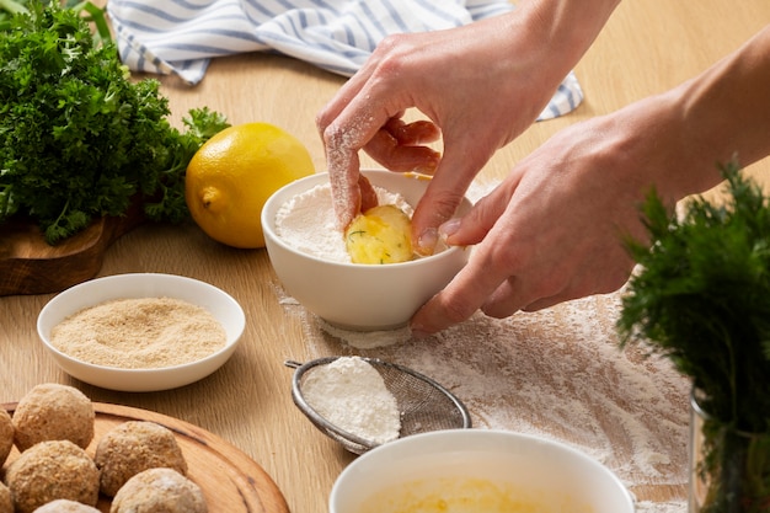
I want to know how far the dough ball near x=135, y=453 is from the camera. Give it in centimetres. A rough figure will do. Somewhere near 74 centimetres.
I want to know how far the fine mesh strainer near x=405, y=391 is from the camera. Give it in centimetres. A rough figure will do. Somewhere near 82 centimetres.
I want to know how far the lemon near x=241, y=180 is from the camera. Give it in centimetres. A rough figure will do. Somewhere near 95 centimetres.
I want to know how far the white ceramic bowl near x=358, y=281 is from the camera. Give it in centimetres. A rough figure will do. Somewhere near 86 centimetres.
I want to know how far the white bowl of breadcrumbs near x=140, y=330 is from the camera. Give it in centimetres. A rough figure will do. Somewhere near 87 centimetres.
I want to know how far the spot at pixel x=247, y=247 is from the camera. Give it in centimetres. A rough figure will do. Somewhere near 98 centimetres.
